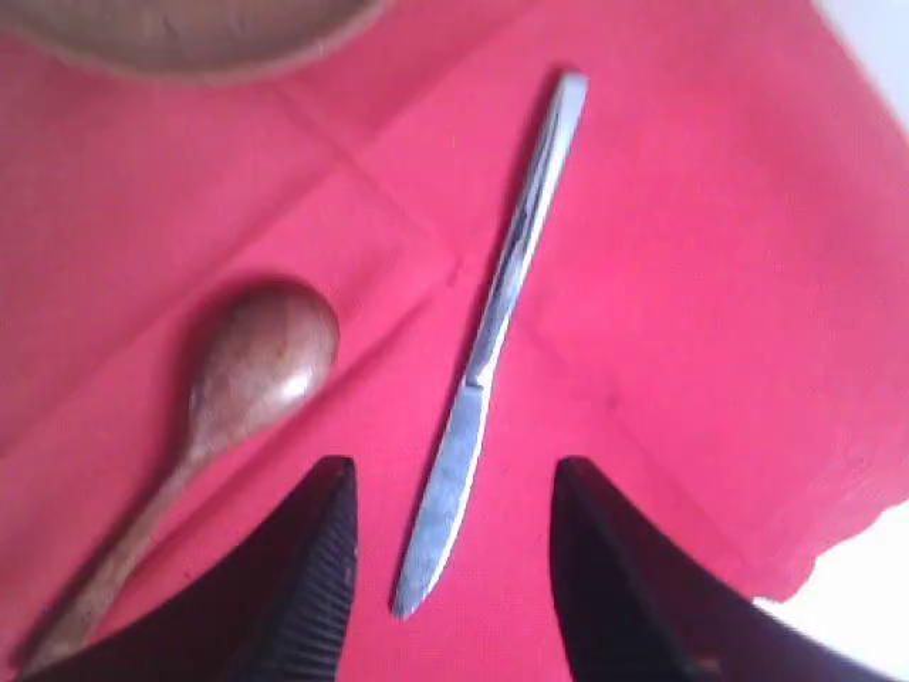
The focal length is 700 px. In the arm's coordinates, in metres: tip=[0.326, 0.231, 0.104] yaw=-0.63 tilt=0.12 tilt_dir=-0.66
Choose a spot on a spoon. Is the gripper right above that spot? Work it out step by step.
Spoon: at (270, 355)
Going straight down, the gripper lands at: (404, 285)
Gap right in the image: about -0.042 m
Gap up in the image: about -0.017 m
Image right, in the arm's axes = (cos(yaw), sin(yaw)) = (cos(-0.63), sin(-0.63)) = (0.808, -0.589)
Image up, in the arm's axes = (-sin(yaw), cos(yaw)) = (0.589, 0.808)
Move = gap right * image right + gap up * image up = -0.042 * (0.808, -0.589) + (-0.017) * (0.589, 0.808) = (-0.044, 0.011) m
New position = tip + move = (0.326, 0.231) + (-0.044, 0.011) = (0.282, 0.242) m
Length of the move = sqrt((-0.044)^2 + 0.011^2) = 0.045 m
Lined up (within 0.02 m)? 0.045 >= 0.02, so no
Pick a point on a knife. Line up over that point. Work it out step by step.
Knife: at (446, 493)
Going straight down, the gripper lands at: (404, 285)
Gap right in the image: about 0.015 m
Gap up in the image: about -0.077 m
Image right, in the arm's axes = (cos(yaw), sin(yaw)) = (cos(-0.63), sin(-0.63)) = (0.808, -0.589)
Image up, in the arm's axes = (-sin(yaw), cos(yaw)) = (0.589, 0.808)
Move = gap right * image right + gap up * image up = 0.015 * (0.808, -0.589) + (-0.077) * (0.589, 0.808) = (-0.033, -0.071) m
New position = tip + move = (0.326, 0.231) + (-0.033, -0.071) = (0.293, 0.160) m
Length of the move = sqrt((-0.033)^2 + (-0.071)^2) = 0.078 m
Lined up before the move (within 0.02 m)? 0.078 >= 0.02, so no
